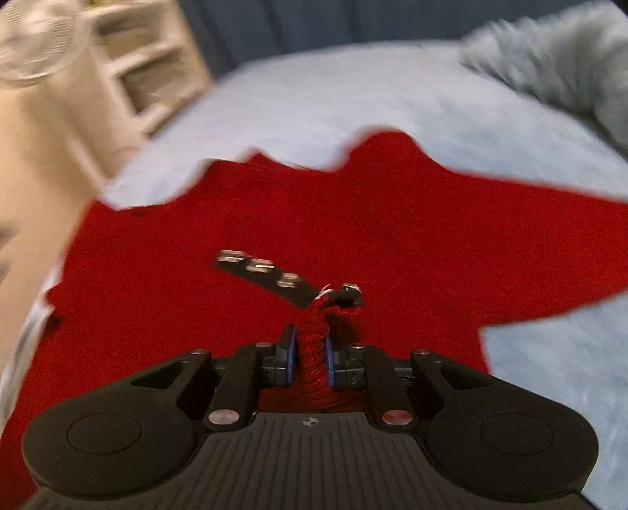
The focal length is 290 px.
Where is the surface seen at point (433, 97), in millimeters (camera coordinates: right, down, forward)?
(211, -291, 427)

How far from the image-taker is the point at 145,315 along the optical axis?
0.740ft

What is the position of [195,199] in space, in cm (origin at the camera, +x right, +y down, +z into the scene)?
(-13.7, -7.5, 31.8)

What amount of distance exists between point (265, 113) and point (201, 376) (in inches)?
21.64

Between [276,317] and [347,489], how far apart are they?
0.544 ft

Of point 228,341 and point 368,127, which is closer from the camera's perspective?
point 228,341

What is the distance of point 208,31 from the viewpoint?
854mm

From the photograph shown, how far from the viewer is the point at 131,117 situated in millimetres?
741

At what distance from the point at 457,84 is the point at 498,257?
476 mm

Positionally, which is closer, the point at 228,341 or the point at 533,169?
the point at 228,341

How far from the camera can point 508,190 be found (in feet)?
0.77

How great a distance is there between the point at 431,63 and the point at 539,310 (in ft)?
2.35

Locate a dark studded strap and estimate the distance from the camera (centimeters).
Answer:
(263, 275), 22.6 centimeters

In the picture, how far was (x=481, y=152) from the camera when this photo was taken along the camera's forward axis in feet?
0.96

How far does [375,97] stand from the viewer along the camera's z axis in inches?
18.26

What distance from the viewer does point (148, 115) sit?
81.6 centimetres

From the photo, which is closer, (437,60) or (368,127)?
(368,127)

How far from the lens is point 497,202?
0.747 feet
